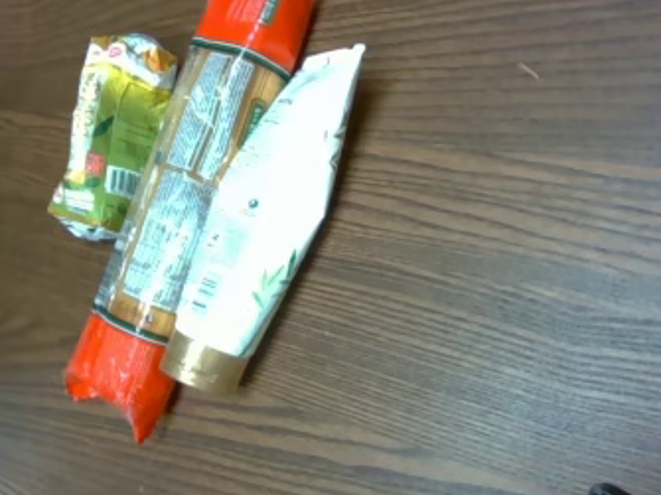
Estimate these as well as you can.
Input: What's the camera depth reading for the long packet at pixel (182, 210) (cm)? A rough figure will do. Just the number.
Output: 38
Input: What's the camera depth reading for the surface at (466, 255) (cm)? A rough figure will do. Just the number.
Output: 35
Input: What's the camera depth reading for the surface at (223, 221) (cm)? A rough figure will do. Just the number.
Output: 37
Input: What's the camera depth reading for the surface at (172, 322) (cm)? A rough figure will do. Just the number.
Output: 38
Input: What's the camera depth reading for the surface at (164, 8) (cm)? A rough figure will do. Just the number.
Output: 48
Input: What's the camera depth reading for the surface at (350, 421) (cm)? A rough figure will do. Just the number.
Output: 36
